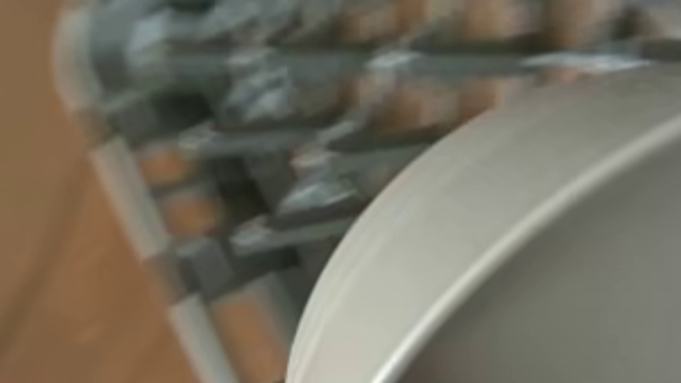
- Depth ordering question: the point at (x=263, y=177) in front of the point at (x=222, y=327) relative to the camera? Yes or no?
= no
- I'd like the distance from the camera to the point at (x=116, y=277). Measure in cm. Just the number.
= 58
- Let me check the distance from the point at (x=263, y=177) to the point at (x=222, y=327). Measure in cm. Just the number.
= 10
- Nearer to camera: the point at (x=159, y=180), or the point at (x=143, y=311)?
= point at (x=159, y=180)
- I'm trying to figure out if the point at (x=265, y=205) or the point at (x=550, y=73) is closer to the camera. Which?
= point at (x=550, y=73)
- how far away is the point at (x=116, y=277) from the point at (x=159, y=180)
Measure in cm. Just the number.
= 24
